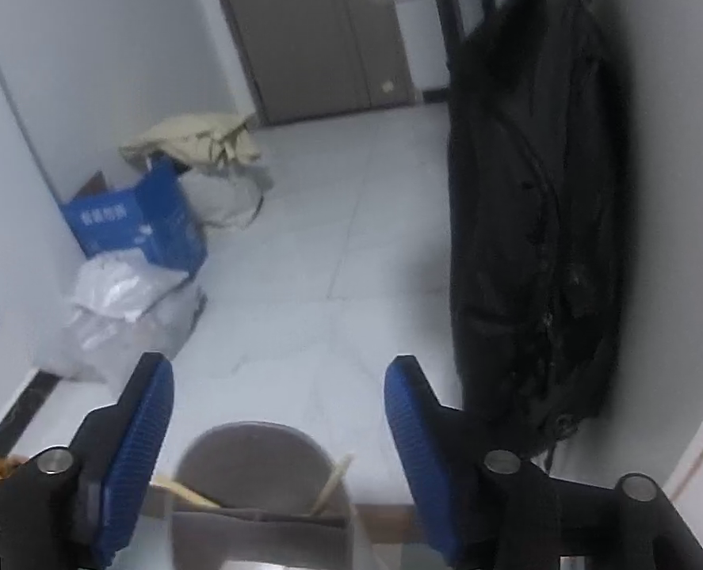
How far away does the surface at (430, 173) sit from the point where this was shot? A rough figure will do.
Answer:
The camera is 165 centimetres from the surface at (430, 173).
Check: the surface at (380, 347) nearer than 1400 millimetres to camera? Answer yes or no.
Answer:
Yes
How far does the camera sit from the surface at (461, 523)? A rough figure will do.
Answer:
Approximately 7 centimetres.
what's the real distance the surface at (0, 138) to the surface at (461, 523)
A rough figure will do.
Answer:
135 centimetres
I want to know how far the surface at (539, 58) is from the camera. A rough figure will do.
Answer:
About 30 centimetres.
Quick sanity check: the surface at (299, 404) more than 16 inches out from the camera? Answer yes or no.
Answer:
Yes
